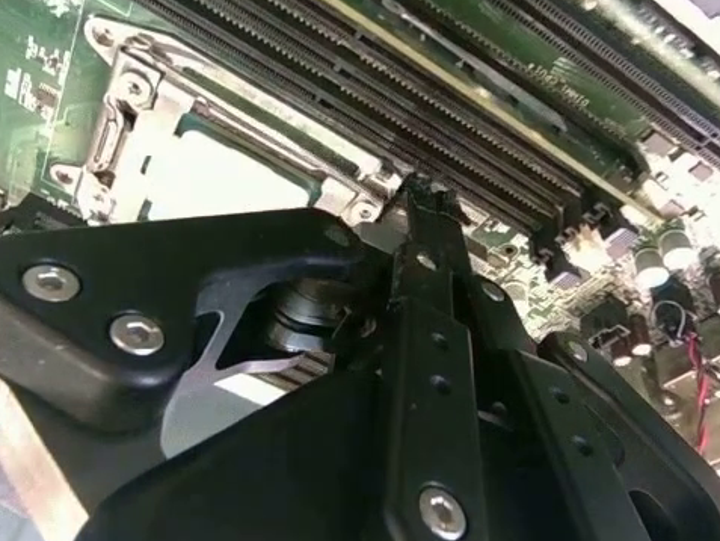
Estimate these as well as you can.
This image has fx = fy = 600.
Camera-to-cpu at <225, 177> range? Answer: Roughly 6.6 in from the viewpoint.
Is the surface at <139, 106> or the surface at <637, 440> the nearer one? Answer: The surface at <637, 440>.
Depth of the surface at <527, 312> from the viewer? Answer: Maybe 7.7 in.
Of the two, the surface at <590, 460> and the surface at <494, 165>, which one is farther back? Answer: I think the surface at <494, 165>.
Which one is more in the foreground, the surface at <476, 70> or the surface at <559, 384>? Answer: The surface at <559, 384> sits closer.
